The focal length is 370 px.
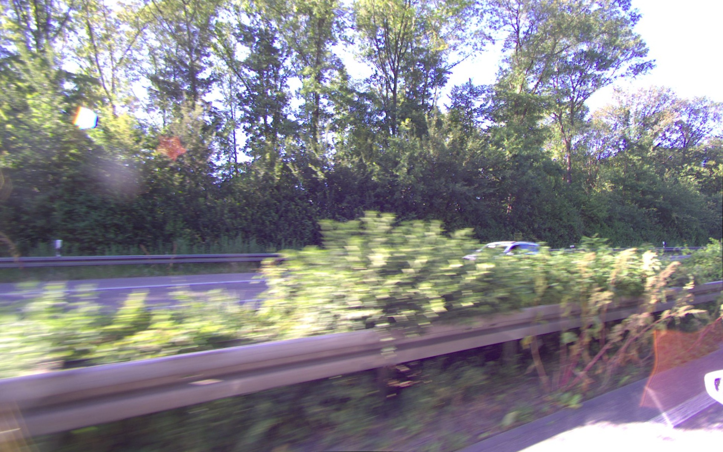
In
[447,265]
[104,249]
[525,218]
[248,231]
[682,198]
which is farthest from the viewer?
[682,198]

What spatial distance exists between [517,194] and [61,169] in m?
28.8

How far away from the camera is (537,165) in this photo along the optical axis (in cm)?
2674

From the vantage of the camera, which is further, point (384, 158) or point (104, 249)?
point (384, 158)

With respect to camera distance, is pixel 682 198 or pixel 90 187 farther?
pixel 682 198

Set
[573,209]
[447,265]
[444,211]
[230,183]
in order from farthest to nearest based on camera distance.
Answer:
[573,209], [444,211], [230,183], [447,265]

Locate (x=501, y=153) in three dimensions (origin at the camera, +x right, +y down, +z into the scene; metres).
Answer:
(9.25, -4.88, 25.02)

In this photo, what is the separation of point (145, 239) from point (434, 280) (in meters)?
16.3

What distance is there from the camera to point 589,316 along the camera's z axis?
365 cm

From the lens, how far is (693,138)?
65402mm

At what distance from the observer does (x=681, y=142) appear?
6637 centimetres

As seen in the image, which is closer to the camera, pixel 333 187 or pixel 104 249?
pixel 104 249

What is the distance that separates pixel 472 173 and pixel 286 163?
535 inches

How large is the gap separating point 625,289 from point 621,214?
4177cm

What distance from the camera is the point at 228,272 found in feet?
46.2

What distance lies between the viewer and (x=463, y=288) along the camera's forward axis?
308 cm

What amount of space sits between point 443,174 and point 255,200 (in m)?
12.5

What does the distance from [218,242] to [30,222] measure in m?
6.70

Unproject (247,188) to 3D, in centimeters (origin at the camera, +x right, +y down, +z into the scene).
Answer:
(-577, -189, 1836)

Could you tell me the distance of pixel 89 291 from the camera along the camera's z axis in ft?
32.1

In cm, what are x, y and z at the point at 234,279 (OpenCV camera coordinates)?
(-440, 165, 1252)

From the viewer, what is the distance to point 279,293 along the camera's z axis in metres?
10.1

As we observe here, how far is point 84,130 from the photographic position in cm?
1502
